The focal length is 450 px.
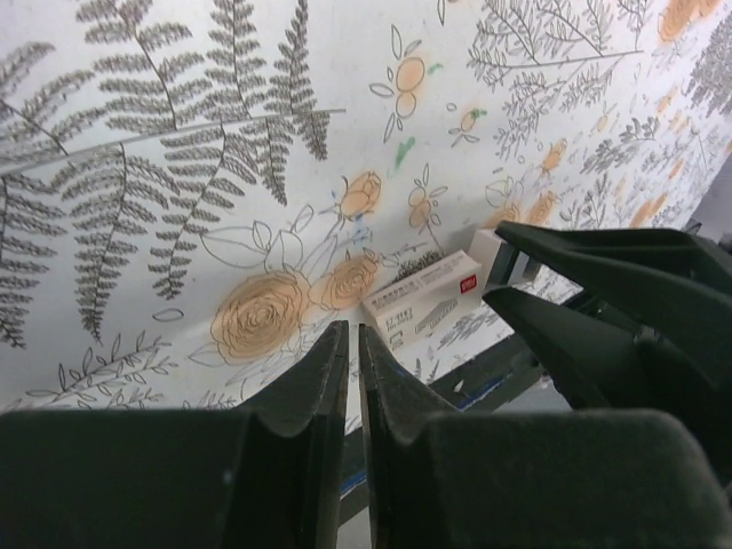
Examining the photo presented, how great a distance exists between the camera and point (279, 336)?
177mm

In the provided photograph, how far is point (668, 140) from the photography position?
359 mm

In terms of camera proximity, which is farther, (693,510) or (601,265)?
(601,265)

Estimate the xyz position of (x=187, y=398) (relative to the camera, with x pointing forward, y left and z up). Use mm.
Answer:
(161, 61, -43)

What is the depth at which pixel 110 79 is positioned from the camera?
0.314ft

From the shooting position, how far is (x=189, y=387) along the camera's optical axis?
15.9 cm

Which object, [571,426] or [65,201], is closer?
[571,426]

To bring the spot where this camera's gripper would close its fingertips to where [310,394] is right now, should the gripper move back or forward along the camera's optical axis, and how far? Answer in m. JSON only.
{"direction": "back", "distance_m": 0.064}

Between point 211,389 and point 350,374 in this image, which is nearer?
point 350,374

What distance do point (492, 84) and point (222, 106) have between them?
0.12m

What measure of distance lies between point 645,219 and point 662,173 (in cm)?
5.9

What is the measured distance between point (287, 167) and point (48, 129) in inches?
2.44

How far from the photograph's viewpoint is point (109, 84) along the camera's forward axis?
0.314 ft

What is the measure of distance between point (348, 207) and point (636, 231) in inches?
5.20

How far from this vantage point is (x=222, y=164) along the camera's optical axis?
0.12m

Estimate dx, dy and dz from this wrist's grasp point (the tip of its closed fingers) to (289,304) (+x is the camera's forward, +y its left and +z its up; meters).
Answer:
(0.022, 0.024, 0.008)

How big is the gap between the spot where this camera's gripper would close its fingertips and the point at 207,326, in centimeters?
4.9

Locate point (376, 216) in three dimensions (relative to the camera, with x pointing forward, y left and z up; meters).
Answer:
(0.176, -0.008, 0.024)

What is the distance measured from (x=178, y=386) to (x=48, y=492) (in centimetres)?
13.4

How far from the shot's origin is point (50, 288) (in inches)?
4.35

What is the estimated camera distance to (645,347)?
0.19 metres

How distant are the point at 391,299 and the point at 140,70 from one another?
0.422ft

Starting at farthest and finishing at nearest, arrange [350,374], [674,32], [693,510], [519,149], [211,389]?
1. [674,32]
2. [519,149]
3. [211,389]
4. [350,374]
5. [693,510]

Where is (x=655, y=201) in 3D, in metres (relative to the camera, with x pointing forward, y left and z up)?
(0.435, -0.293, 0.075)

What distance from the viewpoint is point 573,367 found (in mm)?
178

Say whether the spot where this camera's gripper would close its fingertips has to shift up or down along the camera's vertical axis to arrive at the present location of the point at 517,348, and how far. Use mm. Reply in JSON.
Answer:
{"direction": "down", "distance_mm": 43}

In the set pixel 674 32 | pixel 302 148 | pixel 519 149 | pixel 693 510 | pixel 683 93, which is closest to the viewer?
pixel 693 510
